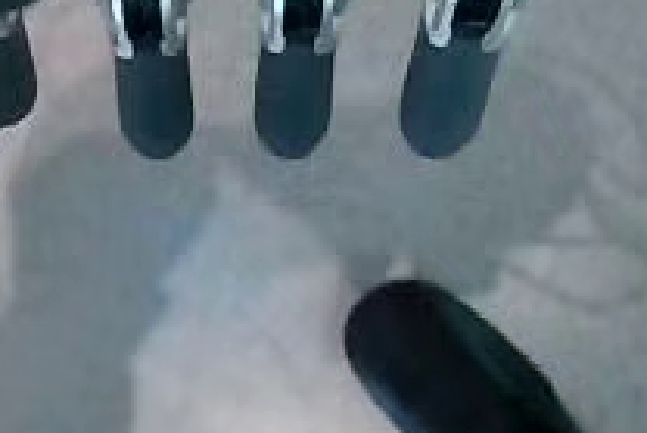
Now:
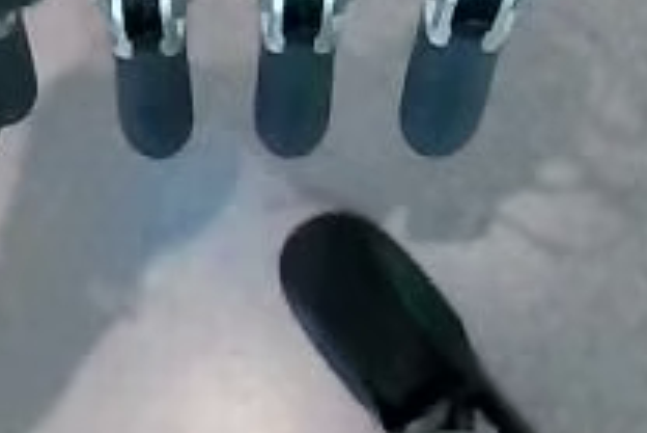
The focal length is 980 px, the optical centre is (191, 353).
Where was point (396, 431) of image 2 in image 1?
out of view
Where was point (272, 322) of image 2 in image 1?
[344, 401]
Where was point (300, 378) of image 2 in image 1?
out of view
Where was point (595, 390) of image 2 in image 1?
out of view
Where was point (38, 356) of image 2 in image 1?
out of view
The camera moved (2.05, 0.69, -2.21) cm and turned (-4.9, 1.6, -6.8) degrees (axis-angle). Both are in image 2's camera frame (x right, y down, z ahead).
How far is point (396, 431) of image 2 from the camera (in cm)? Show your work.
Same point in image 1: out of view, so can't triangulate
Depth by eye ≈ 47.9 cm
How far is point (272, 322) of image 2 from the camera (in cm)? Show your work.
Same point in image 1: (344, 401)
Lens distortion: small
Without the rotation = (344, 401) rotated by (4.9, -1.6, 6.8) degrees = (314, 333)
Parallax in x = 314 - 272 = 42 px
Pixels from centre = 314 - 191 = 123 px
Depth = (focal length * move right - pixels from centre * move ahead) / parallax = (980 * 2.05 - 123 * (-2.21)) / 42 = (2009 - (-271.83)) / 42 = 2280.83 / 42 = 54.3 cm
